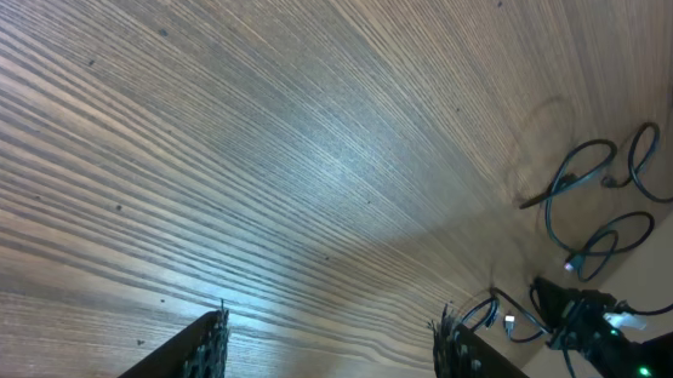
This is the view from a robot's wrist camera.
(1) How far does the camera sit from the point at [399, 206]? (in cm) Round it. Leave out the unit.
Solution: 38
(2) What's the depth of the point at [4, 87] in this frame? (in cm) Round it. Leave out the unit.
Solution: 19
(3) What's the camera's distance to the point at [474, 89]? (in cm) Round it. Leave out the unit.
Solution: 35
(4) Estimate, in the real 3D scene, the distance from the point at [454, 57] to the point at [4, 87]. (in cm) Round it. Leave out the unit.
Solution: 30
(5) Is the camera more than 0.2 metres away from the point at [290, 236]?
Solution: Yes.
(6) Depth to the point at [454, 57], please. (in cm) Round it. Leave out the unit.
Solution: 32
